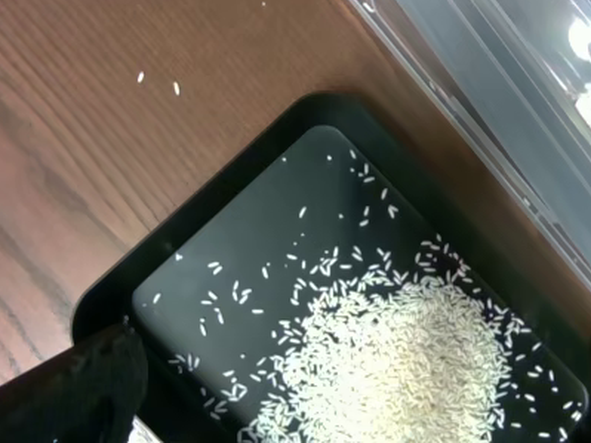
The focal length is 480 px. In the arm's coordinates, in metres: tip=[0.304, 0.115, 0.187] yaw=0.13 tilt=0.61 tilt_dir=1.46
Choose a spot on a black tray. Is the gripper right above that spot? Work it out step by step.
Black tray: at (175, 418)
Where the gripper would land: (309, 277)
Offset right in the picture ≈ -0.072 m
Offset up in the picture ≈ -0.077 m
Picture right, in the arm's axes = (cos(yaw), sin(yaw)) = (cos(0.13), sin(0.13)) = (0.992, 0.130)
Picture up, in the arm's axes = (-sin(yaw), cos(yaw)) = (-0.130, 0.992)
Move = offset right * picture right + offset up * picture up = -0.072 * (0.992, 0.130) + (-0.077) * (-0.130, 0.992) = (-0.061, -0.086) m
Target = tip + move = (0.304, 0.115) + (-0.061, -0.086) = (0.243, 0.029) m
Distance to move = sqrt((-0.061)^2 + (-0.086)^2) = 0.105 m
Lined up (within 0.02 m)? 0.105 >= 0.02, so no
